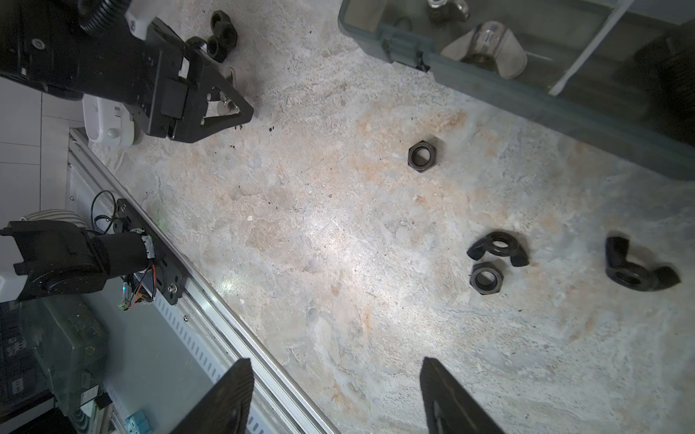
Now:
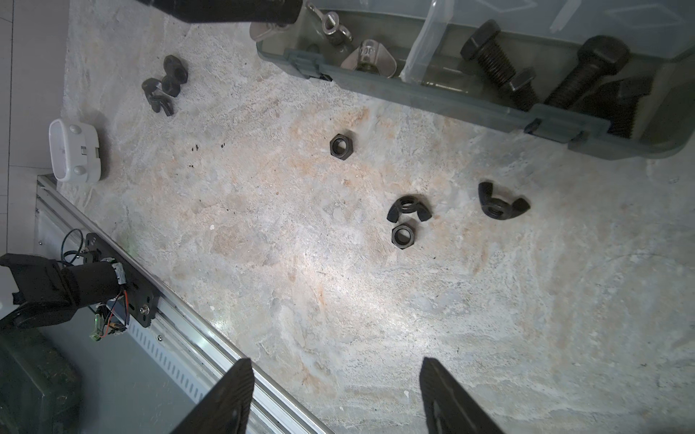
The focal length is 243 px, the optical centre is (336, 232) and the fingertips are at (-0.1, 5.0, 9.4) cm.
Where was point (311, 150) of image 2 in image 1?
[380, 153]
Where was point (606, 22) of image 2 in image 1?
out of view
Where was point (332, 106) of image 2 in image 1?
[417, 103]
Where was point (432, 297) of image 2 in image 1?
[506, 353]
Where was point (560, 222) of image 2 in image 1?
out of view
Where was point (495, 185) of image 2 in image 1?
[631, 243]
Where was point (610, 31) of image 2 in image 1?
out of view
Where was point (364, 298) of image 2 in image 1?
[419, 333]
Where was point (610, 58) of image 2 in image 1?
out of view
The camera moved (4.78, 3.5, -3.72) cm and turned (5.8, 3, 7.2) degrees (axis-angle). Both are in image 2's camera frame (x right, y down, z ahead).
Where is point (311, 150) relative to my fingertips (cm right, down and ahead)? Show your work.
Match in image 1: (380, 153)
Lens distortion: small
With the camera's turn undone = (380, 153) rotated by (-5.8, -3, -7.2) degrees = (358, 176)
Parallax in x = 358 - 311 = 47 px
Pixels from centre = 358 - 336 = 22 px
Depth = (focal length * move right - pixels from centre * move ahead) / parallax = (243 * 4.78 - 22 * (-3.72)) / 47 = (1161.54 - (-81.84)) / 47 = 1243.38 / 47 = 26.5 cm
Right of the camera ~ -2.8 cm
Down from the camera ~ -8.3 cm
Offset = (right, down, depth) - fingertips = (-2.8, -8.3, 26.5) - (-0.1, 5.0, 9.4) = (-2.7, -13.3, 17.1) cm
Between the fingers? no
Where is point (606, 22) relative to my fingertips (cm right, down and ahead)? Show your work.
Match in image 1: out of view, so can't triangulate
Estimated depth ~ 15.0 cm
Right of the camera ~ 16.6 cm
Down from the camera ~ -12.1 cm
Offset = (right, down, depth) - fingertips = (16.6, -12.1, 15.0) - (-0.1, 5.0, 9.4) = (16.7, -17.1, 5.6) cm
Between the fingers? no
